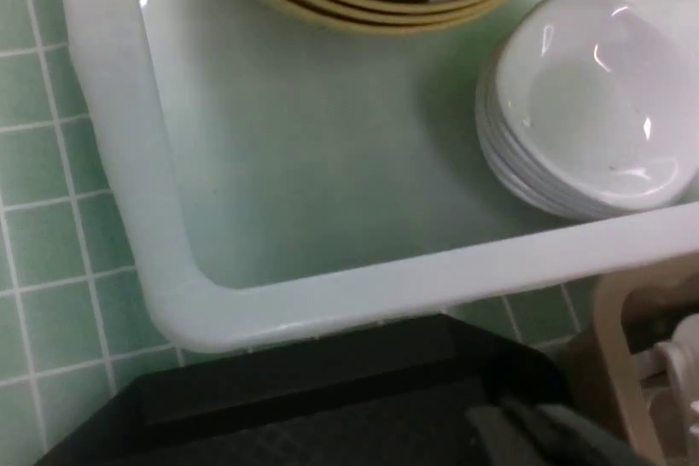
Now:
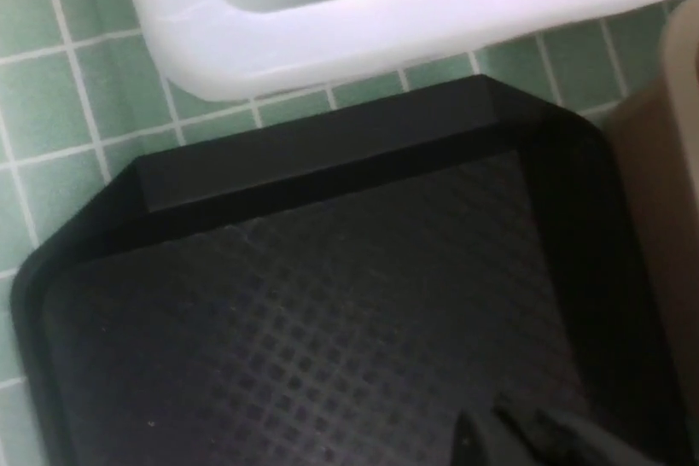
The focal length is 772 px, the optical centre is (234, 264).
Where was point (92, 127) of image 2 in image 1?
[104, 344]
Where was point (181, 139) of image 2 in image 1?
[181, 360]
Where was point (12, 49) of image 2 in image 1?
[42, 279]
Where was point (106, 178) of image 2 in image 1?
[112, 391]
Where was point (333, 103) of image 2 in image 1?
[316, 336]
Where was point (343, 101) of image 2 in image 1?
[324, 334]
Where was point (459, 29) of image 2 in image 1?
[403, 301]
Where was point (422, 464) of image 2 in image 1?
out of view
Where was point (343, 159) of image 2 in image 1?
[320, 382]
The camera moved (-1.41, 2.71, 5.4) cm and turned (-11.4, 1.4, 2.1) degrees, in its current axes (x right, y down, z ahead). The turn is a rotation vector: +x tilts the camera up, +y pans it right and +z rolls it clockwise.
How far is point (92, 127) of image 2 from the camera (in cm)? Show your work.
Match in image 1: (104, 344)
Lens distortion: small
With the camera's turn undone = (104, 344) rotated by (11.4, -1.4, -2.1) degrees = (85, 195)
Disparity in y = 195 - 127 = 68 px
Pixels from centre = 195 - 264 = -69 px
Depth = (focal length * move down - pixels from centre * move ahead) / disparity = (772 * 2.71 - (-69) * 5.4) / 68 = (2092.12 - (-372.6)) / 68 = 2464.72 / 68 = 36.2 cm
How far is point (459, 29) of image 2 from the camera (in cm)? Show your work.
Match in image 1: (403, 301)
Lens distortion: small
With the camera's turn undone = (403, 301) rotated by (11.4, -1.4, -2.1) degrees = (383, 141)
Disparity in y = 141 - 29 = 112 px
Pixels from centre = 141 - 264 = -123 px
Depth = (focal length * move down - pixels from centre * move ahead) / disparity = (772 * 2.71 - (-123) * 5.4) / 112 = (2092.12 - (-664.2)) / 112 = 2756.32 / 112 = 24.6 cm
